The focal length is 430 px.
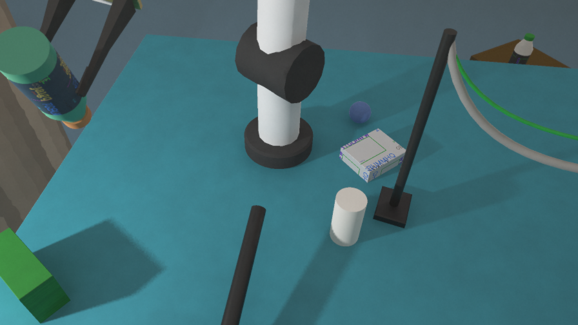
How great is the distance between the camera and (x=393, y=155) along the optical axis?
74.8cm

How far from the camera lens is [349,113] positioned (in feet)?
2.75

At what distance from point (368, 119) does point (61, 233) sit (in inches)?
22.24

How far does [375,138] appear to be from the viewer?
2.549ft

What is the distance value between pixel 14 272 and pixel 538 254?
2.385 feet

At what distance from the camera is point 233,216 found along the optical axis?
26.77 inches

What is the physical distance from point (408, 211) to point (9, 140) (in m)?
1.02

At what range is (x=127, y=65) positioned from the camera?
96.3 cm

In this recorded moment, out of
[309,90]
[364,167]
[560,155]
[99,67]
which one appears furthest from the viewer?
[560,155]

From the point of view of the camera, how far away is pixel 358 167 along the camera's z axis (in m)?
0.74

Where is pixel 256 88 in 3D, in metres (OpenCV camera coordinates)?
(-0.070, -0.160, 0.919)

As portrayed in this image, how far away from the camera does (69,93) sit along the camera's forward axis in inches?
15.61

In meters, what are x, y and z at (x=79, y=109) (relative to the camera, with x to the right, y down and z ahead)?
(-0.208, -0.052, 0.424)

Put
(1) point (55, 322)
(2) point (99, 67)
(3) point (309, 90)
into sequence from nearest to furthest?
(2) point (99, 67) → (1) point (55, 322) → (3) point (309, 90)

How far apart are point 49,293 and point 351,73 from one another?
0.72m

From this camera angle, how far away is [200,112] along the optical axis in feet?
2.81

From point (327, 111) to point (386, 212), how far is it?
0.28 metres

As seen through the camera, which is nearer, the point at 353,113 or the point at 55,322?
the point at 55,322

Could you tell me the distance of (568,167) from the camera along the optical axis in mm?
529

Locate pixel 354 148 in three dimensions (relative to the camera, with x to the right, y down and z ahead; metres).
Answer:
(0.116, -0.025, 0.758)

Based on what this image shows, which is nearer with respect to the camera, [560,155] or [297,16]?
[297,16]

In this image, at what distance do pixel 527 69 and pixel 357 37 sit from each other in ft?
6.19

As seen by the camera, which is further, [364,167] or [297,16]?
[364,167]
